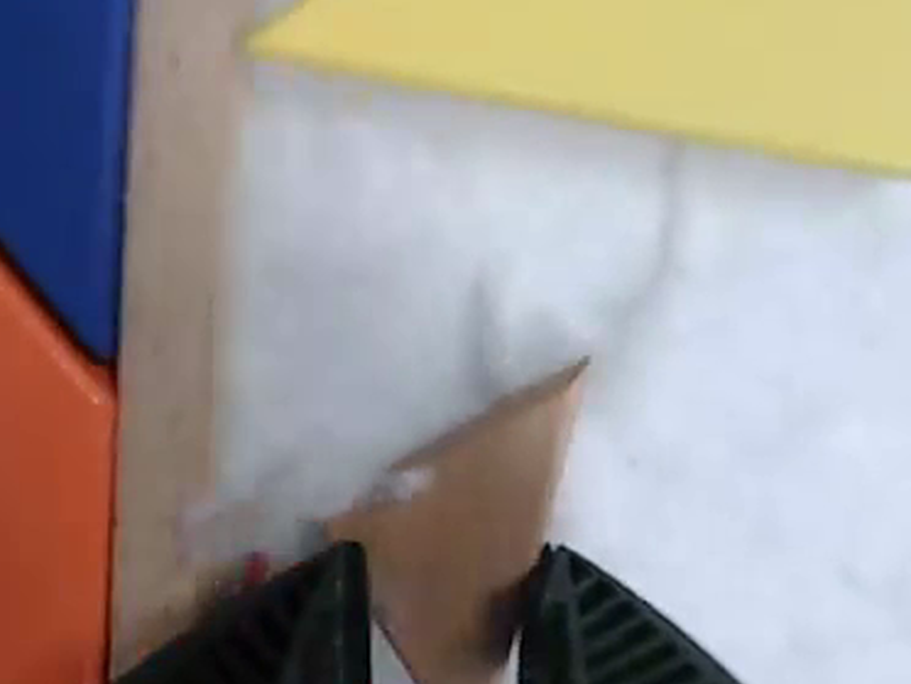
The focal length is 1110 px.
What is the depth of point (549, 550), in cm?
12.0
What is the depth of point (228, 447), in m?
0.13
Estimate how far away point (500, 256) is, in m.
0.12
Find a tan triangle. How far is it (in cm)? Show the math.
Location: (451, 550)
Endpoints: (350, 515), (529, 566)
Span in pixels = sqrt((529 - 350)^2 + (566 - 515)^2) = 186 px
Physical span: about 2.0 cm
Distance from the camera = focal length * physical span / span in pixels = 1110 * 2.0 / 186 = 11.9 cm
